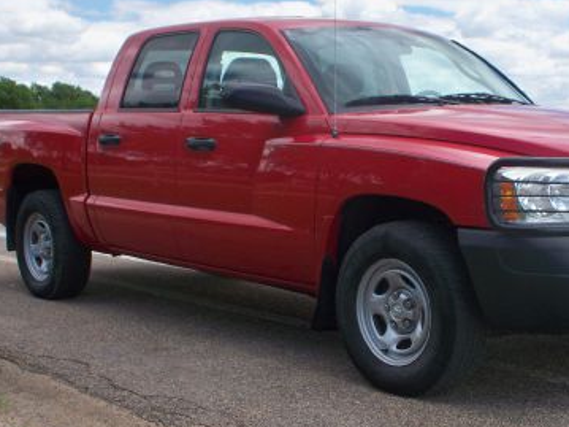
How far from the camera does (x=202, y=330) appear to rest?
667 centimetres

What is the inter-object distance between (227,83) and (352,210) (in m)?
1.35

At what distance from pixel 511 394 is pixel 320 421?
1.00 metres

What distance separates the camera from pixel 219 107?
20.2ft

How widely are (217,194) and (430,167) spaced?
67.9 inches

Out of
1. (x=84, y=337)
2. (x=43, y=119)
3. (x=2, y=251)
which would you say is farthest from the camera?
(x=2, y=251)

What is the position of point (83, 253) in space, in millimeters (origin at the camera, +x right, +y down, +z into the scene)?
(-1445, 286, 7730)

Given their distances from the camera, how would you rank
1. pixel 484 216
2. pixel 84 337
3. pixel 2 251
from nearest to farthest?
1. pixel 484 216
2. pixel 84 337
3. pixel 2 251

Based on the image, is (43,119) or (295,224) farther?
(43,119)

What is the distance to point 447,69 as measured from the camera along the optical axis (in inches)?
244

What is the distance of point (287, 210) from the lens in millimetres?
5577

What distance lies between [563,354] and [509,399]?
966 mm

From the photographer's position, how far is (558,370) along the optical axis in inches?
213

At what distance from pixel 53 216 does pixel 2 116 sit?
1.26 meters

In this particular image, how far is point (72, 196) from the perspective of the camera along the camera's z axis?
7485 mm

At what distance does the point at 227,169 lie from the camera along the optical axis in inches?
236

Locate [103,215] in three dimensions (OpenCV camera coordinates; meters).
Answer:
(-1.19, 0.01, 7.11)

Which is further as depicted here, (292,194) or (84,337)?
(84,337)

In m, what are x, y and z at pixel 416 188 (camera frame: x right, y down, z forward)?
(0.60, -0.12, 4.78)

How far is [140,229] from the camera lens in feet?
22.2

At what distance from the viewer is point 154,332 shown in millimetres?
6653

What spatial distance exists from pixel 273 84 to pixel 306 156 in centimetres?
65

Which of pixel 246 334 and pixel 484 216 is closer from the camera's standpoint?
pixel 484 216
